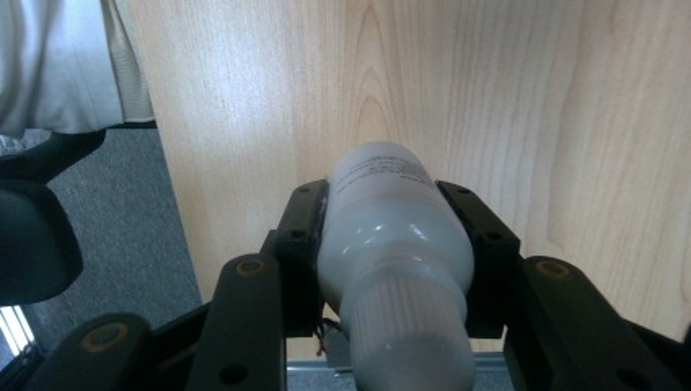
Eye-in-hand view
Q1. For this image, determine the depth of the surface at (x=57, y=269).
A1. 24.0 centimeters

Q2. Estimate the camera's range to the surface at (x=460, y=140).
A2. 21.1 centimeters

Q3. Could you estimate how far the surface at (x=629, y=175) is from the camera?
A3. 21.9 centimeters

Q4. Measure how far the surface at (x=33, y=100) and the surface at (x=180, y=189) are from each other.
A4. 13.1 centimeters

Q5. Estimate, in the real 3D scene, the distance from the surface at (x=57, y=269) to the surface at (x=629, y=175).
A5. 38.0 centimeters

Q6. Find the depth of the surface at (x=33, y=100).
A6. 24.5 centimeters

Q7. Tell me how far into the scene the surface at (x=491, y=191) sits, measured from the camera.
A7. 22.4 centimeters

